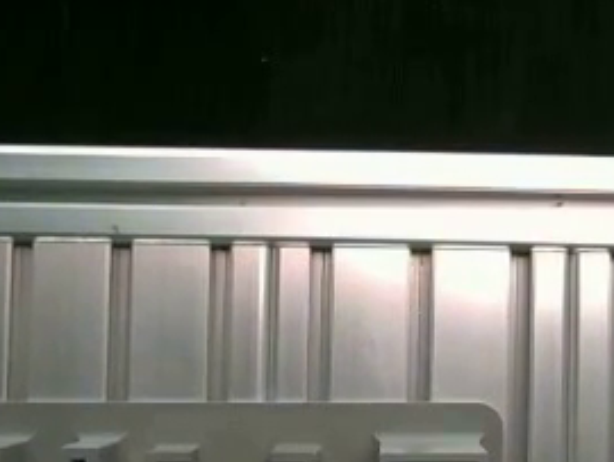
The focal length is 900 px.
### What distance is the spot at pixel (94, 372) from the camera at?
36 centimeters

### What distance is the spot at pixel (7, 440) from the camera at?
34 centimeters

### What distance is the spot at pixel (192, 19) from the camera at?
117 centimeters

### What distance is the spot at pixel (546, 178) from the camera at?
35 centimeters

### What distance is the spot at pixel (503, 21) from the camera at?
112 centimeters

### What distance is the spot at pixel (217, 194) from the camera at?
36 centimeters

